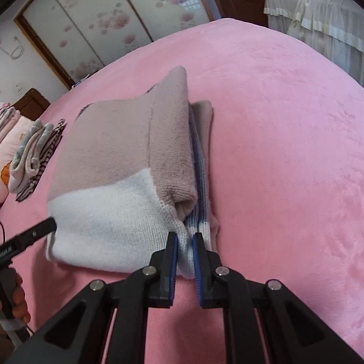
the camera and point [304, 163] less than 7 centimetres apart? no
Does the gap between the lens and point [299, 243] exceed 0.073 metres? yes
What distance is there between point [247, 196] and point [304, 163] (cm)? Somewhere around 6.5 centimetres.
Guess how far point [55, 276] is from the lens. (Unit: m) Its depth is about 0.167 metres.
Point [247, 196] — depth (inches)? The camera is 5.4 inches from point [247, 196].
